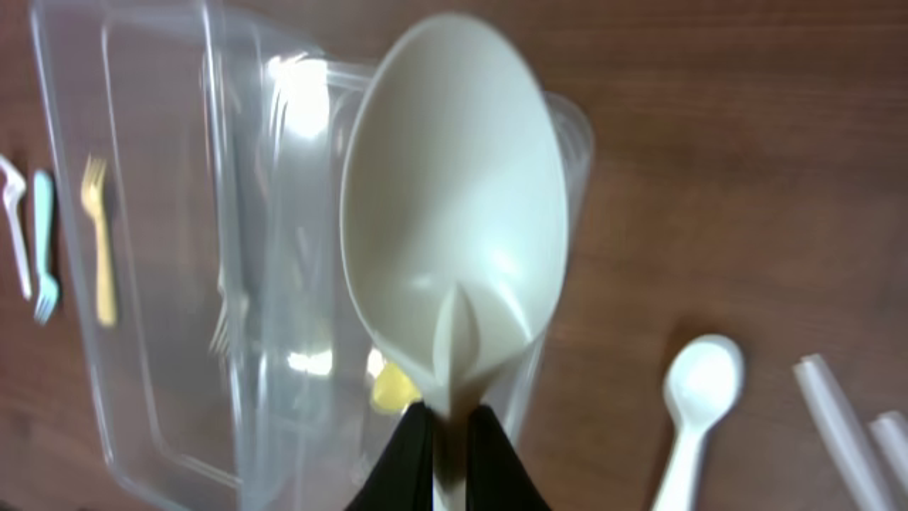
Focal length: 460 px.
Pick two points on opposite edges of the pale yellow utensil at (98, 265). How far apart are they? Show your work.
Real span ~ 16.4 cm
Endpoints: (91, 156), (103, 325)
Apparent span = sqrt((103 - 91)**2 + (325 - 156)**2) = 169 px
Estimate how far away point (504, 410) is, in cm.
30.4
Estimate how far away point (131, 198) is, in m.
0.392
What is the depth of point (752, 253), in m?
0.230
